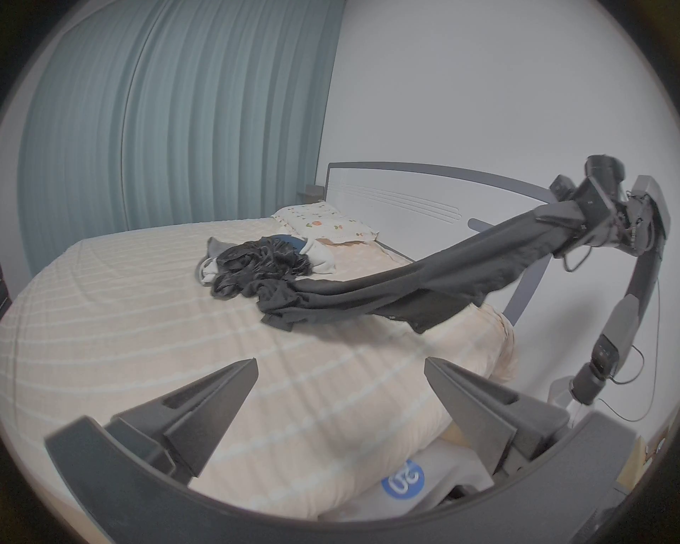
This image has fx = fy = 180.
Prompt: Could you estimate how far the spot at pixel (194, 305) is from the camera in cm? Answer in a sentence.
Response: That's 40.0 cm.

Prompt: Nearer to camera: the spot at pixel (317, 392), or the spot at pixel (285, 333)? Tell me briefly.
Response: Looks like the spot at pixel (317, 392).

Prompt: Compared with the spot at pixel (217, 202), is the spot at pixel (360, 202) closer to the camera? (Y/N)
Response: Y

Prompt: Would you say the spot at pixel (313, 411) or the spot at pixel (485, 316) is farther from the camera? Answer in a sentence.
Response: That would be the spot at pixel (485, 316).

